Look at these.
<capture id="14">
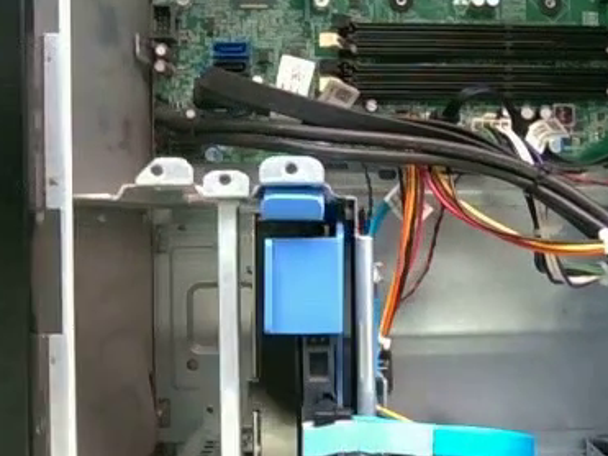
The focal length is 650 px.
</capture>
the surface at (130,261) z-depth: 11.8 inches
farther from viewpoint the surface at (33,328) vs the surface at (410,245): The surface at (410,245)
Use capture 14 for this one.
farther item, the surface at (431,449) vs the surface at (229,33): The surface at (229,33)
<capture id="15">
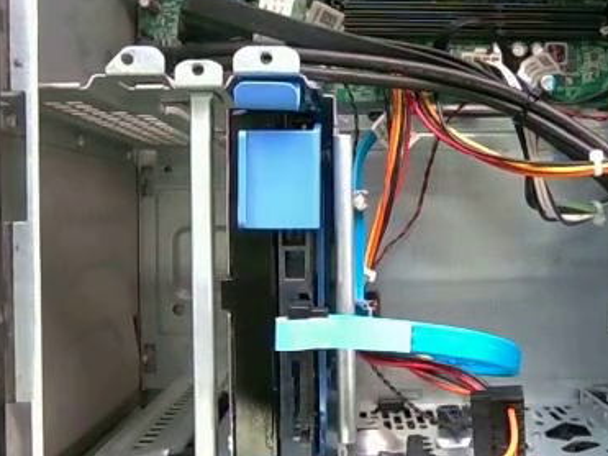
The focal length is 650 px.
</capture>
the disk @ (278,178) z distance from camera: 6.8 inches
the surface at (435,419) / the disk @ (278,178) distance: 7.0 inches
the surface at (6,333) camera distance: 6.5 inches
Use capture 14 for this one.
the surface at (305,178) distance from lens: 7.0 inches
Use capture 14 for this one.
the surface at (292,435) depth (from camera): 7.3 inches
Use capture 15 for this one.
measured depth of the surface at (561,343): 12.7 inches
